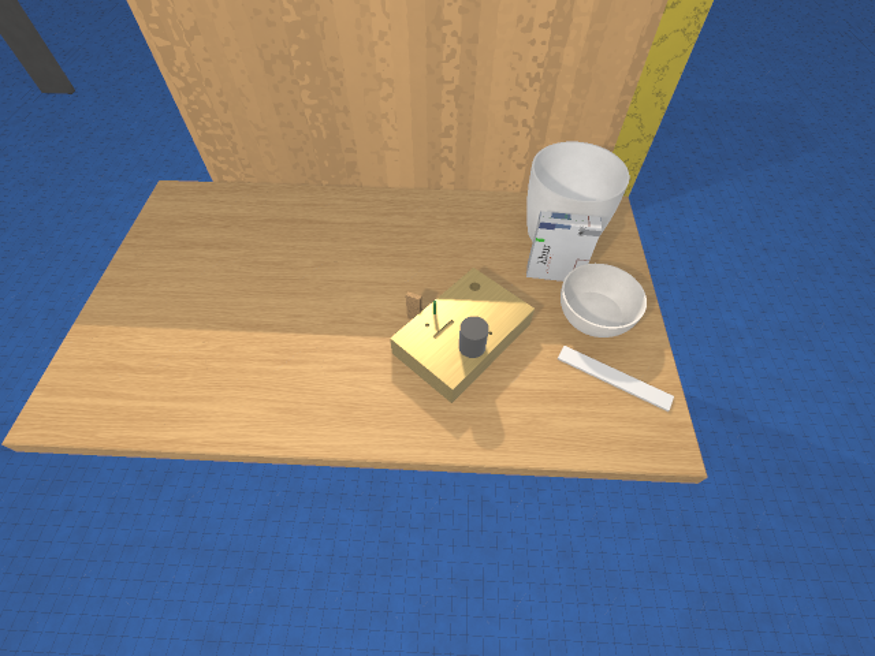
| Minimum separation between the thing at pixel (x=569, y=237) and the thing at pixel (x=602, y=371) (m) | 0.125 |
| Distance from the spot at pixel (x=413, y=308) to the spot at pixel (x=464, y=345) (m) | 0.114 |
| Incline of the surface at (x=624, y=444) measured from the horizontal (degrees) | 0 |
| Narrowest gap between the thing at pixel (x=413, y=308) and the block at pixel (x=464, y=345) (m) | 0.008 |
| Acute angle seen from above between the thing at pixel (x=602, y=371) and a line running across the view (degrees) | 31 |
